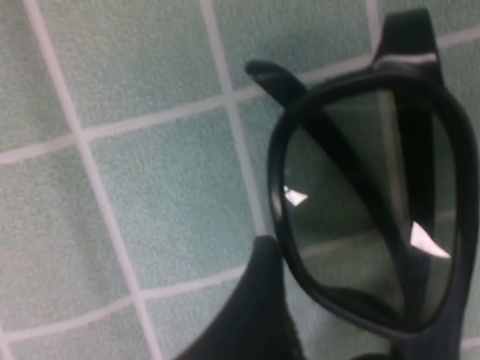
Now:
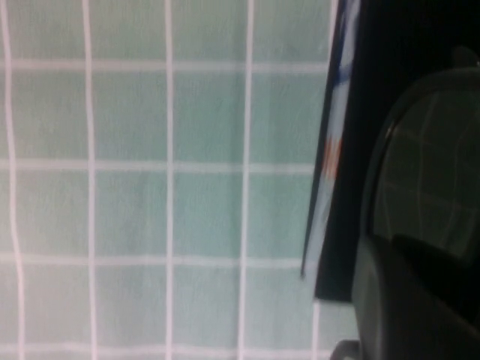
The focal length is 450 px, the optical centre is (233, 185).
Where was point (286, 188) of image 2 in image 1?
out of view
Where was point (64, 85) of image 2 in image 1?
out of view
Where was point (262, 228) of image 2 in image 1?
out of view
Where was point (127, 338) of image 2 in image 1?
out of view
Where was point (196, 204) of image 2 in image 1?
out of view
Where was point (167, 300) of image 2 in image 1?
out of view
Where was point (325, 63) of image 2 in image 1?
out of view
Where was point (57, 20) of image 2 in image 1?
out of view
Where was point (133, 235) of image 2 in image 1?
out of view
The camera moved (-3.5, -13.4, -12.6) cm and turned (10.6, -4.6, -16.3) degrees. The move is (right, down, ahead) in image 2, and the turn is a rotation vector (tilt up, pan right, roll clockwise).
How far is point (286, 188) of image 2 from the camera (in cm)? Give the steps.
In image 1: out of view, so can't triangulate
Depth by eye ~ 22.8 cm
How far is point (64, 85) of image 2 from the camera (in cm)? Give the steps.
In image 1: out of view, so can't triangulate
Depth by eye ~ 22.4 cm
